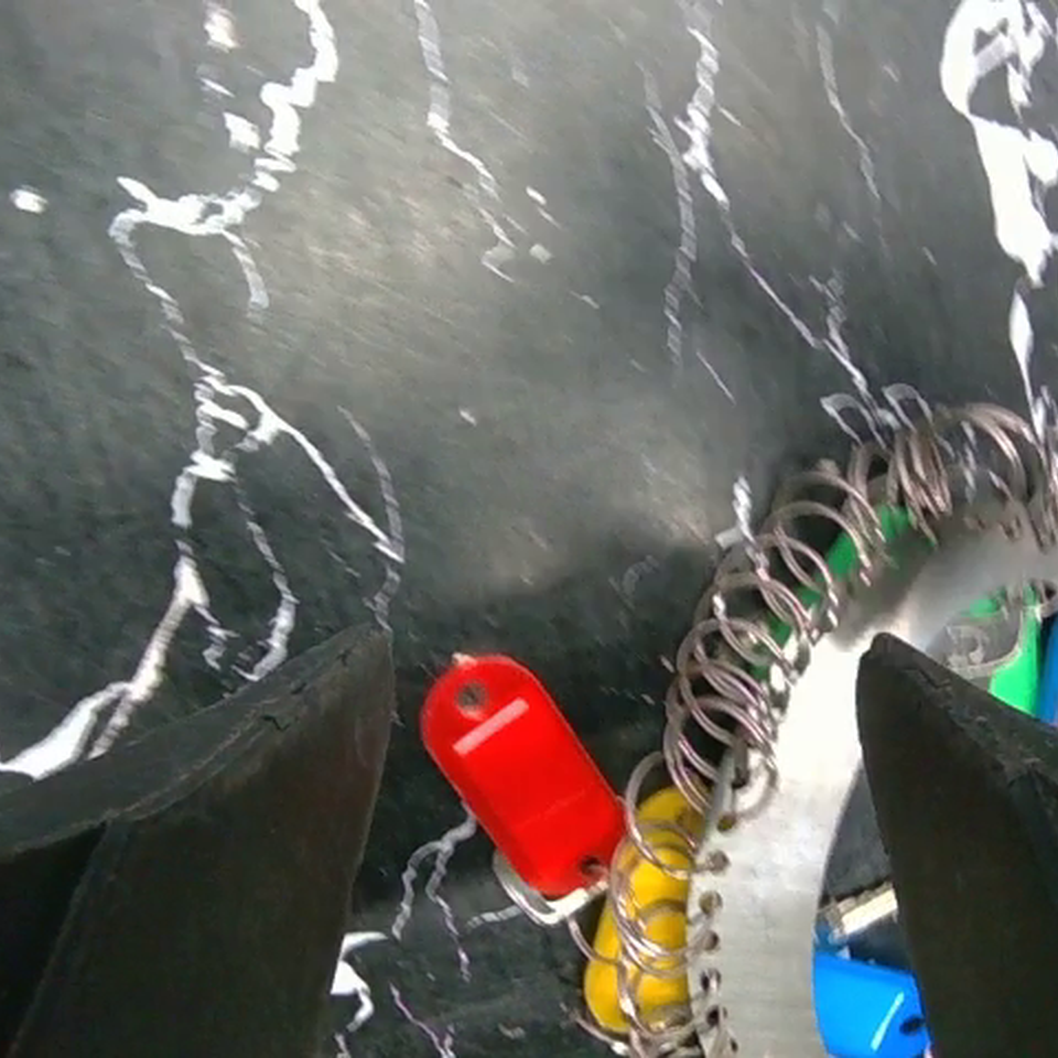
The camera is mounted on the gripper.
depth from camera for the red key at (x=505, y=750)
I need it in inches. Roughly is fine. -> 7 in
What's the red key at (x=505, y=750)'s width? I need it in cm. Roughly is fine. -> 2 cm
